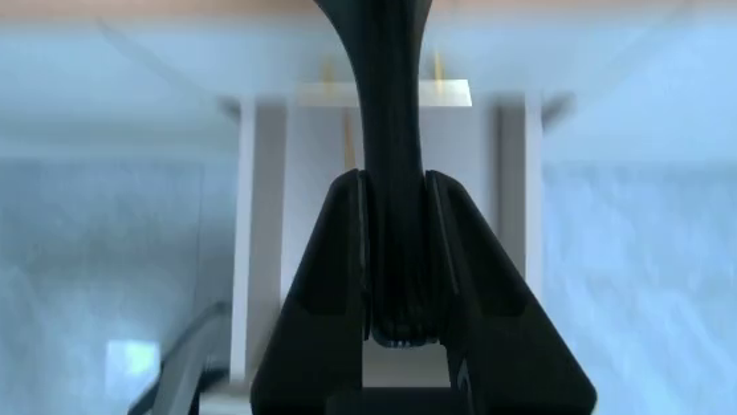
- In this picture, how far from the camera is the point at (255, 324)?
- 519 mm
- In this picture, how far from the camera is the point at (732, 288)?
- 879 mm
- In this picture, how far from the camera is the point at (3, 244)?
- 1044 mm
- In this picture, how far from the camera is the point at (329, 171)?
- 598 mm
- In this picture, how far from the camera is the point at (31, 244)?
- 1038 mm
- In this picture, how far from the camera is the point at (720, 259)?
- 876 mm
